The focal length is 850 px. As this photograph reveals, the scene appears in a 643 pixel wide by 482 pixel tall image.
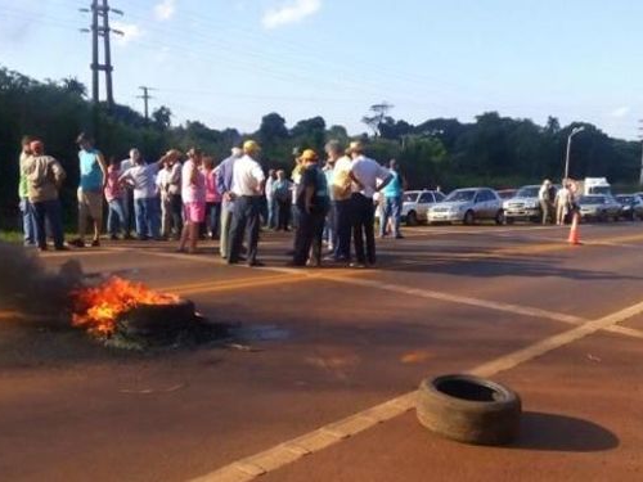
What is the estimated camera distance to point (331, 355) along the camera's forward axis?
22.9 feet

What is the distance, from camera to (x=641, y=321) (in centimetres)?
952

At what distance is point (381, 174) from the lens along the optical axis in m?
12.9

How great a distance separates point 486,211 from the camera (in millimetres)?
34013

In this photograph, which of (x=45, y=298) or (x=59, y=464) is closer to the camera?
(x=59, y=464)

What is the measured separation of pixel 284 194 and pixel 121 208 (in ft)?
19.5

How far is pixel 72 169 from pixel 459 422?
2653 centimetres

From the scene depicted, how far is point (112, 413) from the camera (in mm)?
5181

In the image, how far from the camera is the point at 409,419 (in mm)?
5472

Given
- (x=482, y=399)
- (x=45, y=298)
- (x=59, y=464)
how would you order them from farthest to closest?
(x=45, y=298)
(x=482, y=399)
(x=59, y=464)

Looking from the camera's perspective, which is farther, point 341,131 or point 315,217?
point 341,131

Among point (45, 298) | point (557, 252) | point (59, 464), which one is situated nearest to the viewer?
point (59, 464)

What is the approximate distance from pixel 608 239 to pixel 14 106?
19.9 m

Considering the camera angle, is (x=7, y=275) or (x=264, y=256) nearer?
(x=7, y=275)

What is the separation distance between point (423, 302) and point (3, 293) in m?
4.65

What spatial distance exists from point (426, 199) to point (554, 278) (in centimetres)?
2071

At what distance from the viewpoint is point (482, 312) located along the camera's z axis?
9437mm

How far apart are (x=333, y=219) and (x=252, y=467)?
974 cm

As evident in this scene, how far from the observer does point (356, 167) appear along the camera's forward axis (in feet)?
41.4

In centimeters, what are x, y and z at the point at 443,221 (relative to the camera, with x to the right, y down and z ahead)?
(460, -73, 3228)

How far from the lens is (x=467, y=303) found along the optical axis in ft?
32.8

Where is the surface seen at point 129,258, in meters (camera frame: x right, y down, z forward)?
(-2.87, 0.27, 12.61)

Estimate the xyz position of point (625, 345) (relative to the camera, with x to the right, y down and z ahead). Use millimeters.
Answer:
(2896, 992, 8166)
